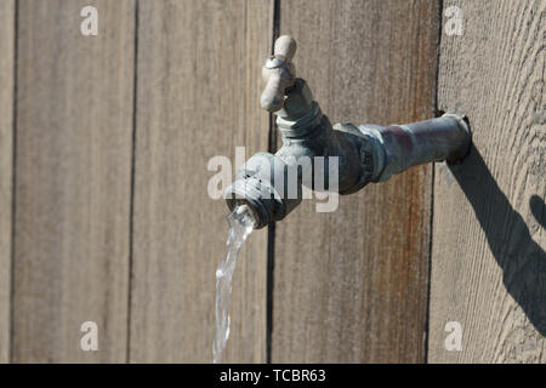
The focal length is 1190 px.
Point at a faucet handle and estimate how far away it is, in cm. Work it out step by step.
Position in the image: (278, 73)
Endpoints: (269, 110), (286, 35)
Span in the image = √((286 - 269)² + (110 - 35)²) = 77 px
Actual span ≈ 5.0 cm
Distance = focal length × actual span / span in the image = 1190 × 5.0 / 77 = 77.3 cm
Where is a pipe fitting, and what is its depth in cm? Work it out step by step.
Position in the image: (331, 148)
Endpoints: (237, 172), (470, 136)
Span in the image = √((470 - 237)² + (172 - 136)²) = 236 px
Actual span ≈ 16.2 cm
Distance = focal length × actual span / span in the image = 1190 × 16.2 / 236 = 81.7 cm
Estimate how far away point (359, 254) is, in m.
1.019
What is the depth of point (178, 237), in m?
1.181
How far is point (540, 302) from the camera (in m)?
0.876
